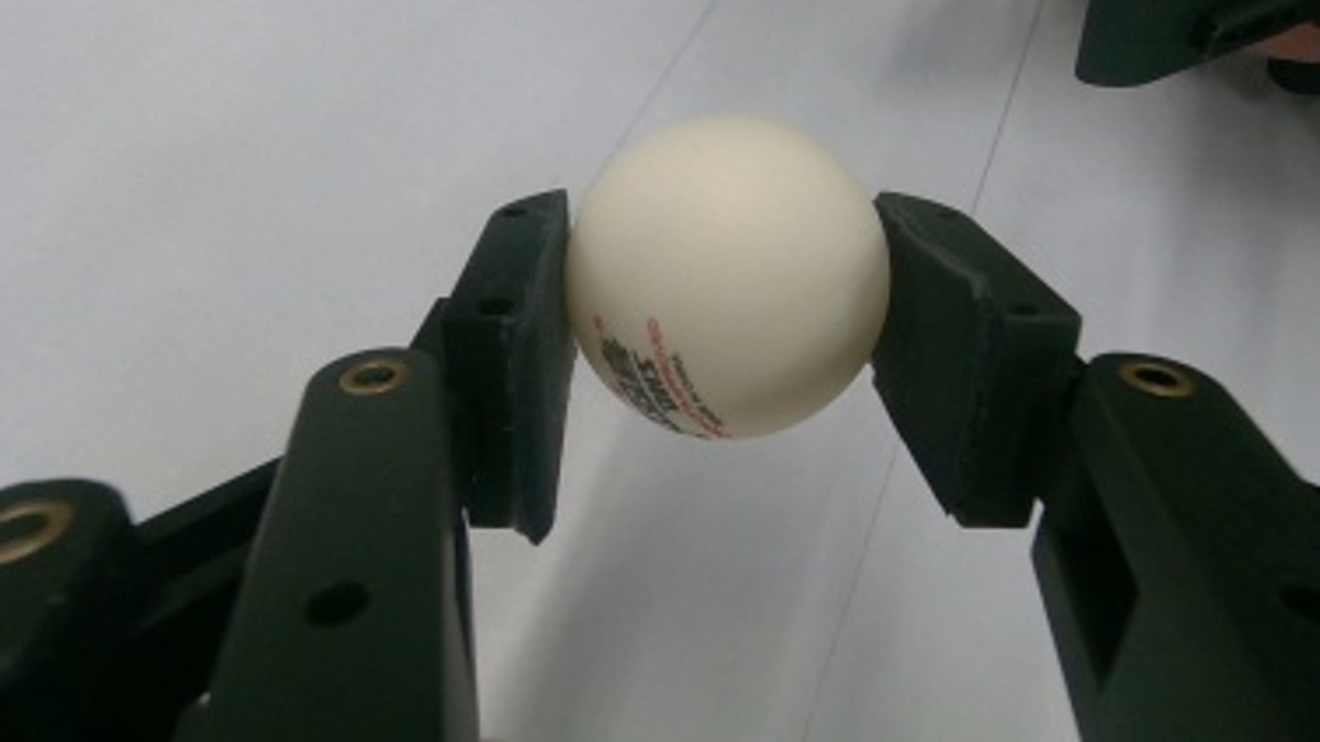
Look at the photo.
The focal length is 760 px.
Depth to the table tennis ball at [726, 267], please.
72 millimetres.

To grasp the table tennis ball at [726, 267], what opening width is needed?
35 millimetres.

